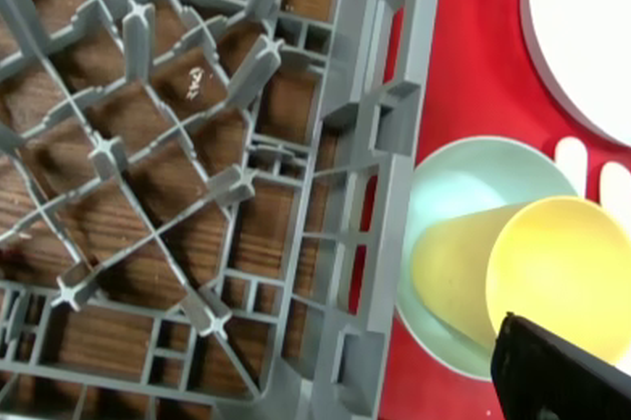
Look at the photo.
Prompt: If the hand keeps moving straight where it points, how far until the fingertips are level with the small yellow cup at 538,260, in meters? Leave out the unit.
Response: 0.127

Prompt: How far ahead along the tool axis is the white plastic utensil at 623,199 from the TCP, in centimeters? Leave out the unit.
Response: 20.8

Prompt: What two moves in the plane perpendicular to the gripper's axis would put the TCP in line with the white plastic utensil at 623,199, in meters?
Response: 0.236 right, then 0.092 down

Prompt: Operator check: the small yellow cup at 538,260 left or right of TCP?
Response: right

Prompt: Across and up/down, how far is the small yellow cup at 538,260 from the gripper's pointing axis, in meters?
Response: 0.138 right, then 0.077 down

